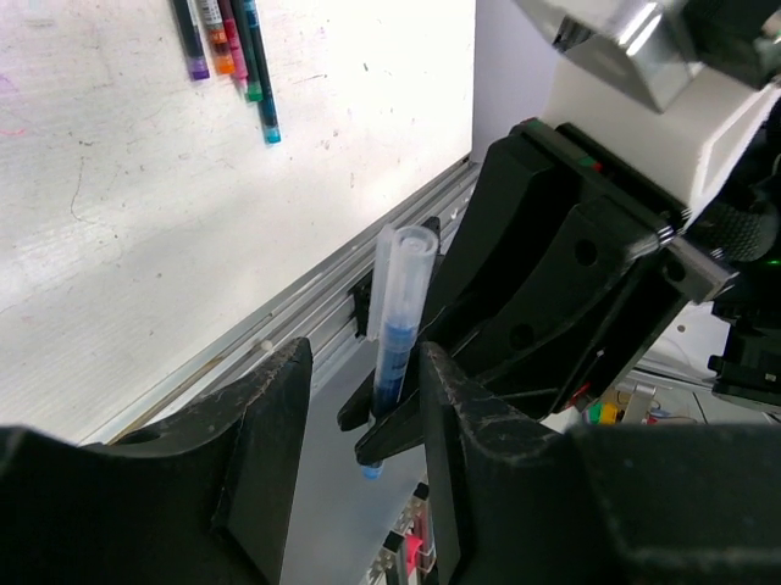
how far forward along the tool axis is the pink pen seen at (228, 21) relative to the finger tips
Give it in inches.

9.2 inches.

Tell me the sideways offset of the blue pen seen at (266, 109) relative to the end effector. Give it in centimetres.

Left by 7.8 centimetres.

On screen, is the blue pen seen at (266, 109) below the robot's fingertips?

No.

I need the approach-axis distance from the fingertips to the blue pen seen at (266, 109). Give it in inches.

9.3 inches.

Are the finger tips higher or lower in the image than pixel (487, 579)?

Higher.

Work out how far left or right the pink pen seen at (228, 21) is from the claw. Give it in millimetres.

Left by 90 millimetres.

